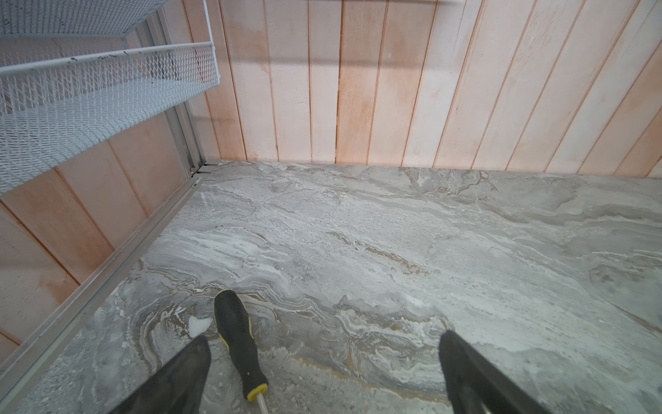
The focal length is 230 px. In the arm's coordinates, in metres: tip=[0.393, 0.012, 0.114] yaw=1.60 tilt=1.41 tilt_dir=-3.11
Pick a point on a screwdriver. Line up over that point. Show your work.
Screwdriver: pixel (238, 344)
Where the gripper would land: below the picture
Error right in the picture ~ -0.065 m
Error up in the picture ~ 0.044 m
Picture right, in the arm's axes = (cos(yaw), sin(yaw)) = (cos(1.60), sin(1.60)) = (-0.029, 1.000)
Picture up, in the arm's axes = (-sin(yaw), cos(yaw)) = (-1.000, -0.029)
Move = error right * picture right + error up * picture up = -0.065 * (-0.029, 1.000) + 0.044 * (-1.000, -0.029) = (-0.042, -0.066) m
New position = tip + move = (0.393, 0.012) + (-0.042, -0.066) = (0.351, -0.054) m
Distance to move = sqrt((-0.042)**2 + (-0.066)**2) = 0.078 m
Already lined up (within 0.02 m)? 0.078 >= 0.02, so no
